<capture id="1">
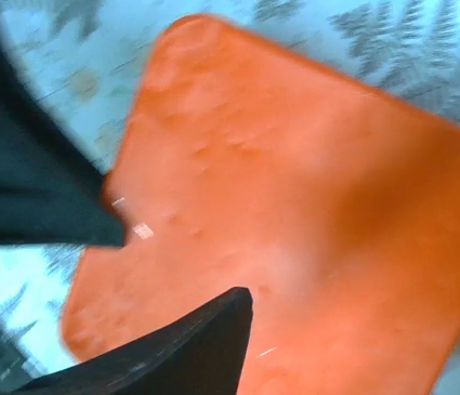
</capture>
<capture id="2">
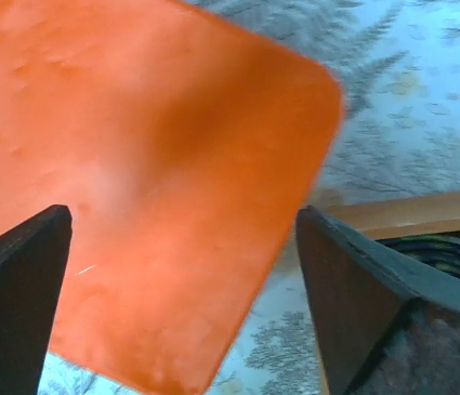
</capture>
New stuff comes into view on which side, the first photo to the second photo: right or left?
right
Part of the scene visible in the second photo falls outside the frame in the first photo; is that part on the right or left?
right
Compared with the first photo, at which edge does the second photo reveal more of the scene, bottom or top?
bottom
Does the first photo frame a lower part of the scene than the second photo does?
no
